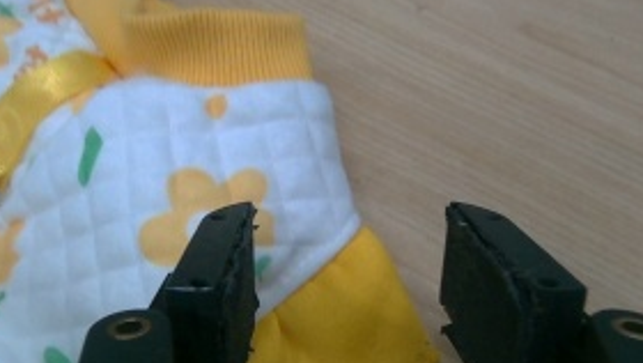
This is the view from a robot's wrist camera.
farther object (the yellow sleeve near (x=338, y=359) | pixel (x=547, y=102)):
pixel (x=547, y=102)
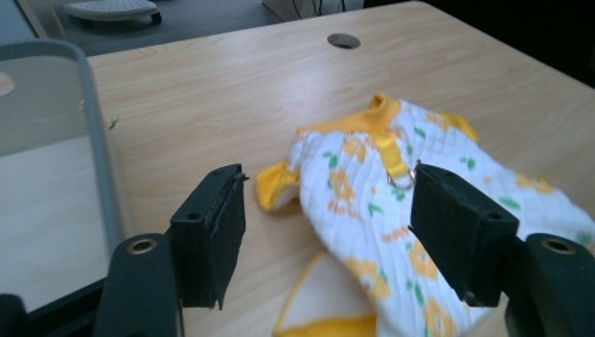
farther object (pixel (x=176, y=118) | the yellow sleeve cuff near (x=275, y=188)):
pixel (x=176, y=118)
